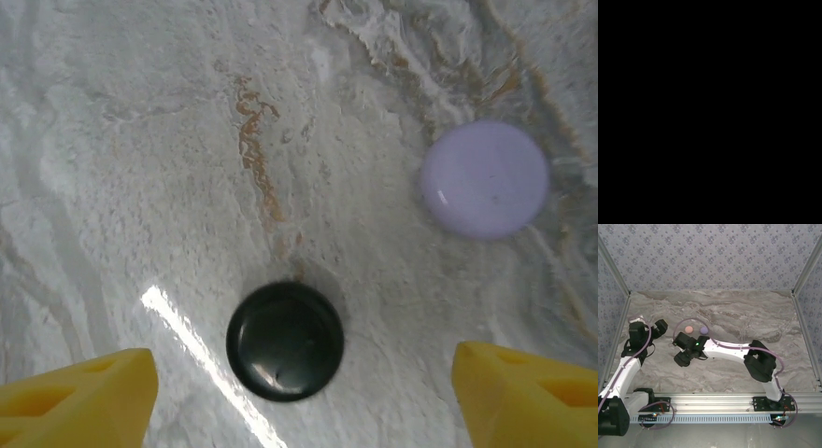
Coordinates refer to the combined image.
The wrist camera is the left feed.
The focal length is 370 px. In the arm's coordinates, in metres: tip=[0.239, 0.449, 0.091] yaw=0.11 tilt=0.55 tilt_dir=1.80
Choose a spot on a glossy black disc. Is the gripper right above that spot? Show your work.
Glossy black disc: pixel (285, 342)
Where the gripper would land: (313, 326)
Gap right in the picture ≈ -0.011 m
Gap up in the picture ≈ -0.006 m
Picture right, in the arm's axes = (cos(yaw), sin(yaw)) = (cos(0.11), sin(0.11)) = (0.994, 0.110)
Picture up, in the arm's axes = (-sin(yaw), cos(yaw)) = (-0.110, 0.994)
Move = gap right · picture right + gap up · picture up = -0.011 · (0.994, 0.110) + (-0.006) · (-0.110, 0.994) = (-0.010, -0.007) m
Target = tip + move = (0.239, 0.449) + (-0.010, -0.007) = (0.229, 0.442) m
Distance to move = √((-0.010)² + (-0.007)²) = 0.012 m
Lined up (within 0.02 m)? 0.012 < 0.02, so yes
